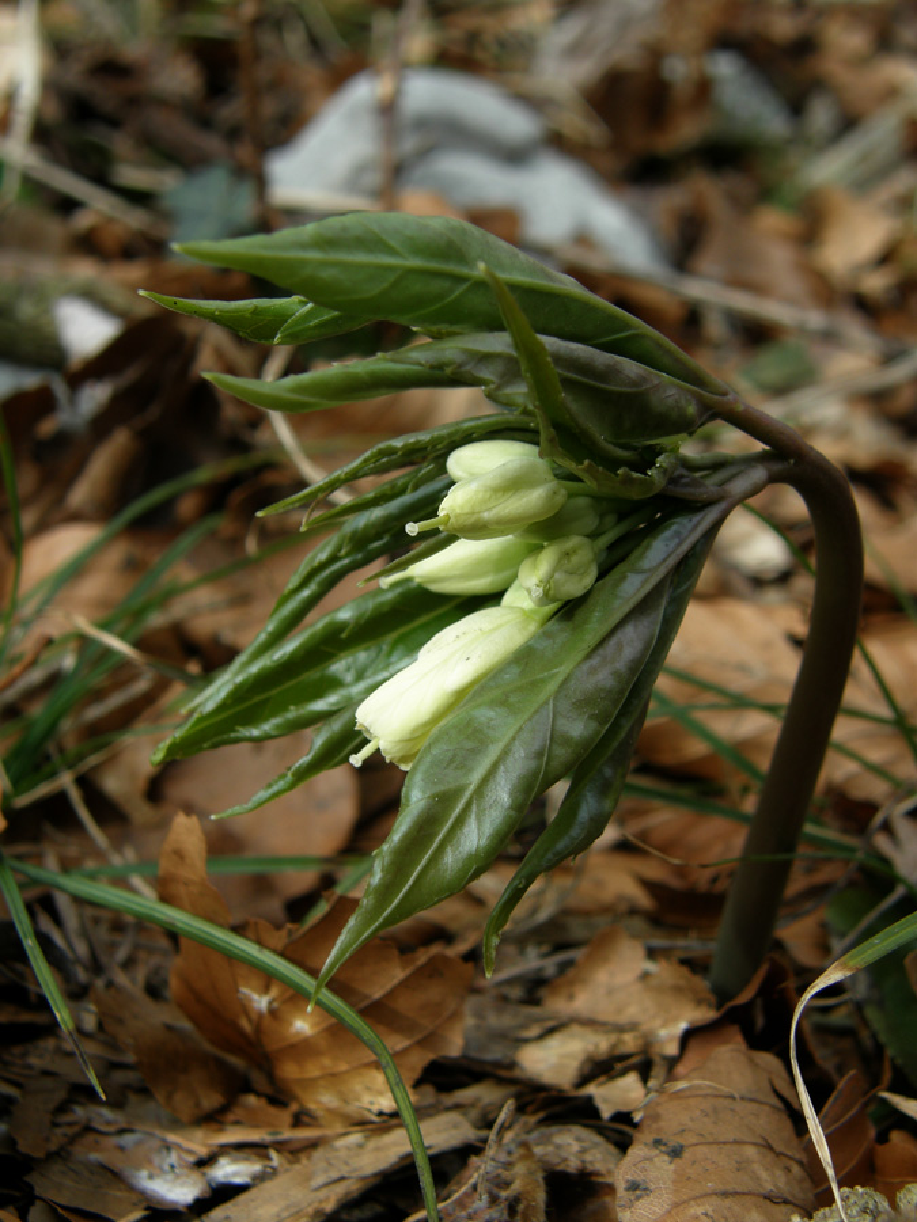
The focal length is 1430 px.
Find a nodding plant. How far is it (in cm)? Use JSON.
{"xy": [507, 566], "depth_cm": 19.4}
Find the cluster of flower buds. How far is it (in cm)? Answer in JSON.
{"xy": [487, 561], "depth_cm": 19.2}
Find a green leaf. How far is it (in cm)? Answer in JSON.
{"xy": [439, 283], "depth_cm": 17.3}
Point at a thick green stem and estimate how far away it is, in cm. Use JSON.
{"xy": [804, 701], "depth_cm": 22.1}
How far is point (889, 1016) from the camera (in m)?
0.248
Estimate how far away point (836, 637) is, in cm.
21.5
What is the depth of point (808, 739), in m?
0.223
